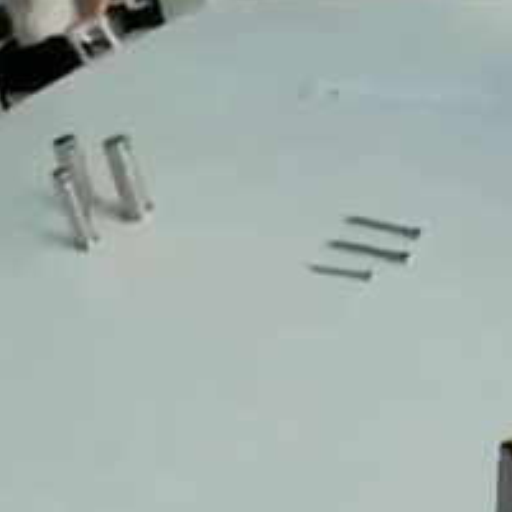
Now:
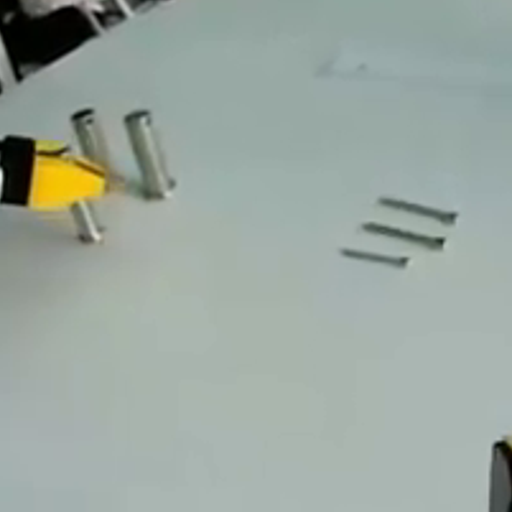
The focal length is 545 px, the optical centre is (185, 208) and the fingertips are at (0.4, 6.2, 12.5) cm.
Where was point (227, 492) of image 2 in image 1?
[203, 493]
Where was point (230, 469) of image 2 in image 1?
[205, 471]
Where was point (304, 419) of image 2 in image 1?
[275, 422]
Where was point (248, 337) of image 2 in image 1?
[221, 347]
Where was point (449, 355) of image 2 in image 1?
[415, 361]
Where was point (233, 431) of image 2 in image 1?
[207, 435]
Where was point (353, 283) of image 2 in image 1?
[325, 296]
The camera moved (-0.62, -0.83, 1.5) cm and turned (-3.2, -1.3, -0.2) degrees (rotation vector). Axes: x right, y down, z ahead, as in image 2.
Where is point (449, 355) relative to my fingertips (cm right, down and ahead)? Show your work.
Match in image 1: (415, 361)
Lens distortion: too large to triangulate
Depth by eye ≈ 22.4 cm
Right of the camera ≈ 12.2 cm
Down from the camera ≈ 6.8 cm
From the fingertips = (right, down, depth) - fingertips = (12.2, 6.8, 22.4) - (0.4, 6.2, 12.5) = (11.8, 0.6, 9.9) cm
Would the fingertips close on that exact spot? no
